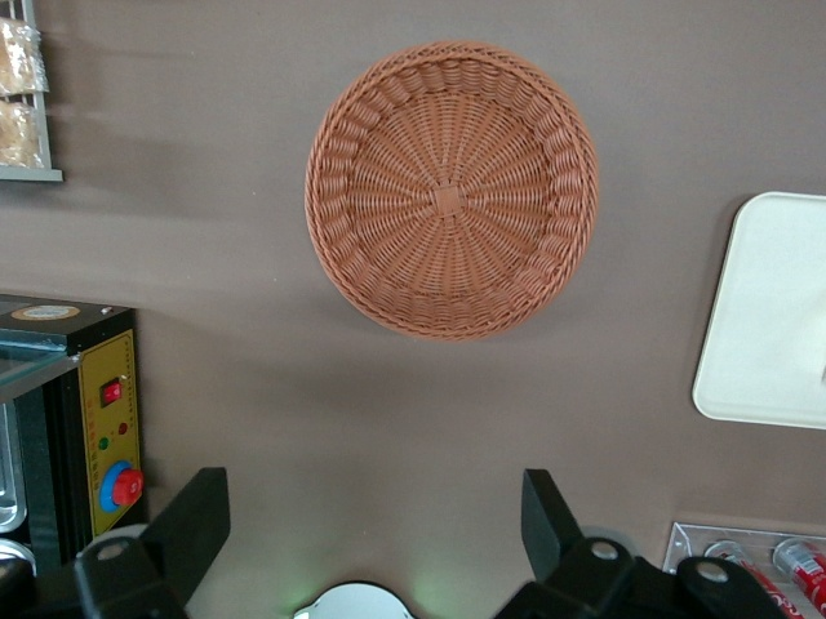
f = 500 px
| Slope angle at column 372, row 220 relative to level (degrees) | 3 degrees |
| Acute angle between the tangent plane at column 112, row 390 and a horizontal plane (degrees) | 90 degrees |
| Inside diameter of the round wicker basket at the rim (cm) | 27.4 cm |
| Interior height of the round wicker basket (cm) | 4.5 cm |
